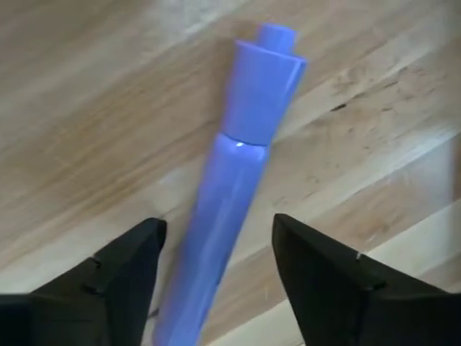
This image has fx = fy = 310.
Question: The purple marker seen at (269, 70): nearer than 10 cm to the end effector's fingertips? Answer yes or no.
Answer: Yes.

